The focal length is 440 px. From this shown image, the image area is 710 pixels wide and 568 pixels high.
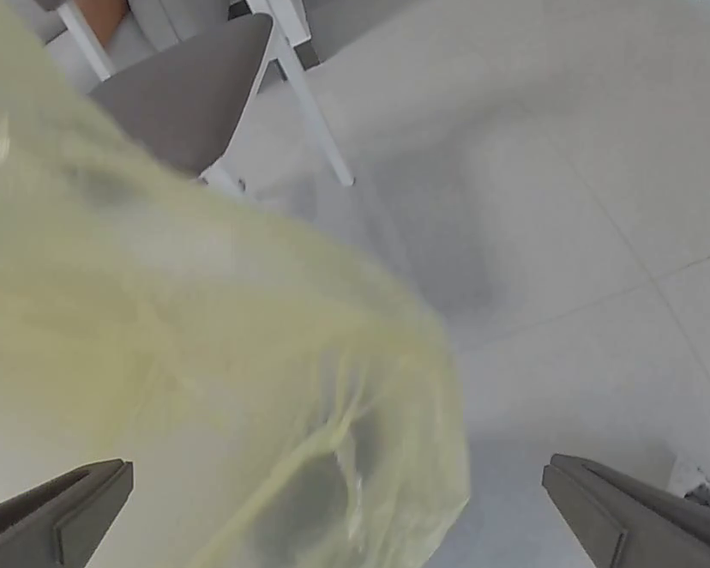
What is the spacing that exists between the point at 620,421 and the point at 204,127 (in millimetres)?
649

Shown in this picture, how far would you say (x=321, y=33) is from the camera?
1.465 meters

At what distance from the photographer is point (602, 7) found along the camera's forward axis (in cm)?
103.5

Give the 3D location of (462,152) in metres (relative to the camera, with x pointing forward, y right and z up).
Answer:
(0.922, 0.234, 0.281)

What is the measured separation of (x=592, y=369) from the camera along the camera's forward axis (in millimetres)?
607

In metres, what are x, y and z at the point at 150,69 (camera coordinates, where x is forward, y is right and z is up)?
(0.625, -0.330, 0.343)

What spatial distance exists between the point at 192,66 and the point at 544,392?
690mm

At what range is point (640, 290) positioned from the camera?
635 millimetres

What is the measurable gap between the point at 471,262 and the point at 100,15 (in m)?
1.190

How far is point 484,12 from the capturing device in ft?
3.939

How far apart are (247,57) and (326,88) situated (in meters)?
0.769

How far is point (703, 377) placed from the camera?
21.08 inches

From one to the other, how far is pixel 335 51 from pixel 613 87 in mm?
879

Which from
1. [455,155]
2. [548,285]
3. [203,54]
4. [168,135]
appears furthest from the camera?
[455,155]

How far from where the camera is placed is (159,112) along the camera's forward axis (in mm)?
509

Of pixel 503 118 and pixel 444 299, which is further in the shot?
pixel 503 118

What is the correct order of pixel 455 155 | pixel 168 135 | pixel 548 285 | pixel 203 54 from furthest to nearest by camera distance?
pixel 455 155, pixel 548 285, pixel 203 54, pixel 168 135

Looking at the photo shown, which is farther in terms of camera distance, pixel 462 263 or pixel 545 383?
pixel 462 263

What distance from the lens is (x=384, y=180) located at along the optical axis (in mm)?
954

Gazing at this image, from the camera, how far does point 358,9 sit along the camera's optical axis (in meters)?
1.491

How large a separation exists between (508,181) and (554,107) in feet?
0.793

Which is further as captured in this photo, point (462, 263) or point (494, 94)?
point (494, 94)

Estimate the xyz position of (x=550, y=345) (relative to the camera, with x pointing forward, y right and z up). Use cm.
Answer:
(64.9, 29.6, -9.5)
